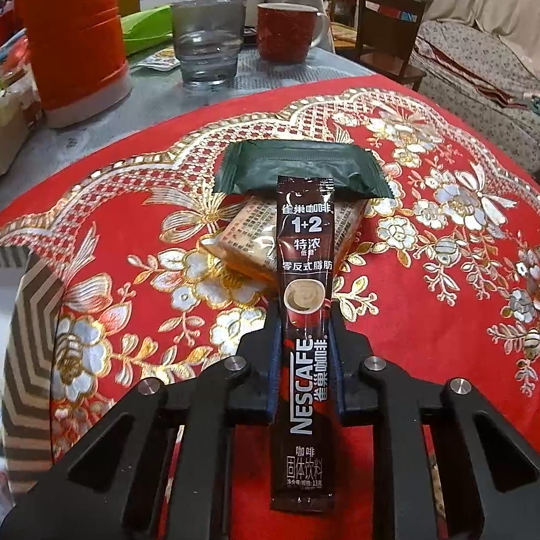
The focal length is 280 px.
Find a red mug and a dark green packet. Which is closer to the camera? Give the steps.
Red mug: pixel (287, 30), depth ≈ 29.8 cm
Dark green packet: pixel (301, 166), depth ≈ 15.3 cm
Depths: 15.3 < 29.8
Closer: dark green packet
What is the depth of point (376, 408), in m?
0.066
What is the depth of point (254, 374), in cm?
7.8
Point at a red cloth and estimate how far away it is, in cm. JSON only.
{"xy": [467, 357], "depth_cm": 12.8}
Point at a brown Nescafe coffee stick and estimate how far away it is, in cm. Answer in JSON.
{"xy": [306, 310], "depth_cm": 10.8}
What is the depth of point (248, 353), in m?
0.086
